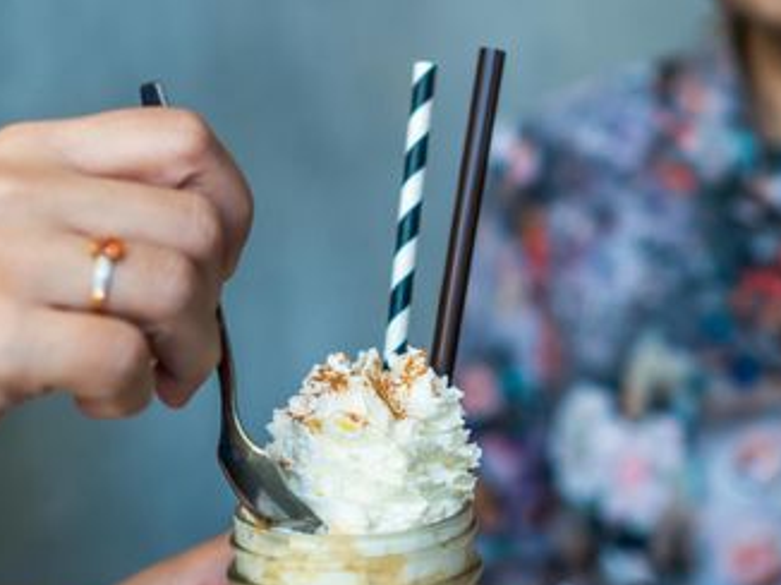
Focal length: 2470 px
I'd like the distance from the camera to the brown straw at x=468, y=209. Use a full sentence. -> The camera is separated from the brown straw at x=468, y=209 by 73.5cm.
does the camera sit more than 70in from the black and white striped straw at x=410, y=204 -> no
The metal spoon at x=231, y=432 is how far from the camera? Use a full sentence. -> Looking through the camera, the metal spoon at x=231, y=432 is about 70.0cm away.
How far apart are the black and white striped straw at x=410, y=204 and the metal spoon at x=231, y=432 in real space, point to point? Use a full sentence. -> As the crow flies, the black and white striped straw at x=410, y=204 to the metal spoon at x=231, y=432 is 8.9cm.
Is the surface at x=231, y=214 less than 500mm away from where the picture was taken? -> no
